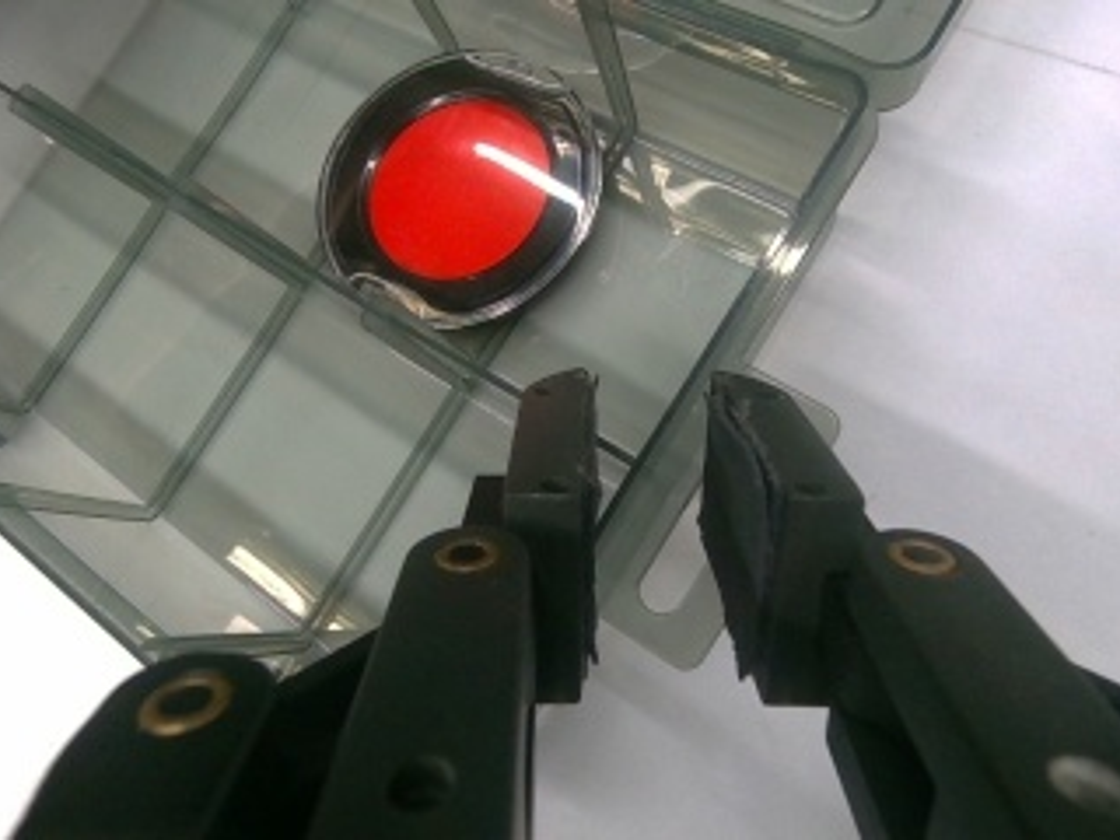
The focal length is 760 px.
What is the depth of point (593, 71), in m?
0.164
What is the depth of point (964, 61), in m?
0.148
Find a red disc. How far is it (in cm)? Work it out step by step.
Pixel: (456, 190)
Endpoints: (380, 243), (540, 136)
Apparent span = √((540 - 380)² + (243 - 136)²) = 192 px
Physical span ≈ 3.9 cm
Distance = focal length × physical span / apparent span = 760 × 3.9 / 192 = 15.4 cm
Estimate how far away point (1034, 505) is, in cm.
12.8
